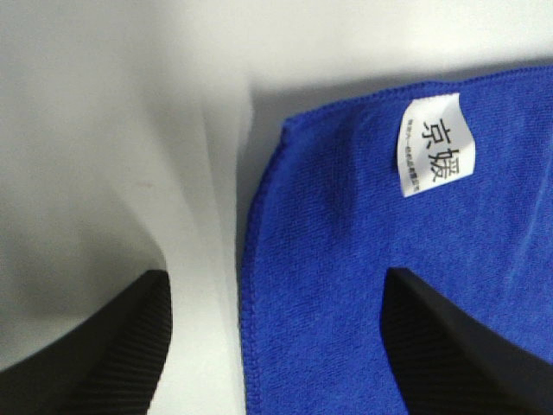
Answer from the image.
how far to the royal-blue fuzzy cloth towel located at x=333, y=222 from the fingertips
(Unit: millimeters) 37 millimeters away.
